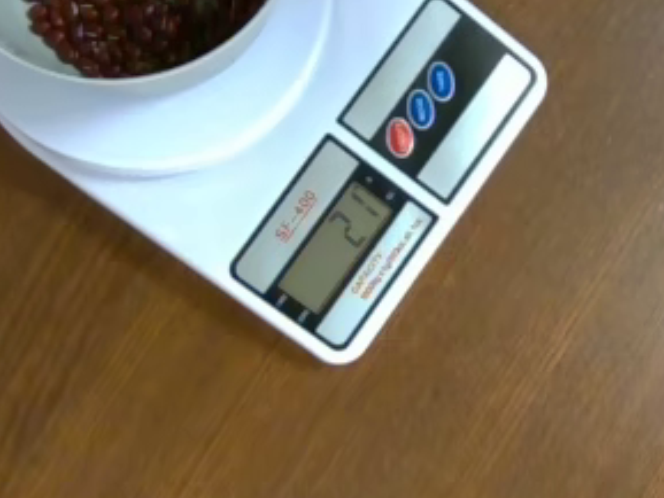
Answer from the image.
Query: how far away is the point at x=17, y=79 from the camera in this shot
Use a full sentence.
Result: The range from the camera to the point at x=17, y=79 is 0.273 m.
Query: Let me know the depth of the point at x=371, y=60. Use a full sentence.
Result: The range from the camera to the point at x=371, y=60 is 0.304 m.
Query: Estimate the camera's range to the point at x=598, y=244. Use a full sentence.
Result: The point at x=598, y=244 has a depth from the camera of 0.317 m.
Query: what is distance between the point at x=12, y=143 and the point at x=42, y=494
Use a full sentence.
Result: In the real scene, the point at x=12, y=143 and the point at x=42, y=494 are separated by 0.145 m, point to point.
Query: Tell me how far into the scene the point at x=12, y=143 sits, measured from the camera. Use a full sentence.
Result: Looking through the camera, the point at x=12, y=143 is about 0.323 m away.
Query: How far back from the lens is the point at x=290, y=391? Tell me briefly.
Result: The point at x=290, y=391 is at a depth of 0.309 m.
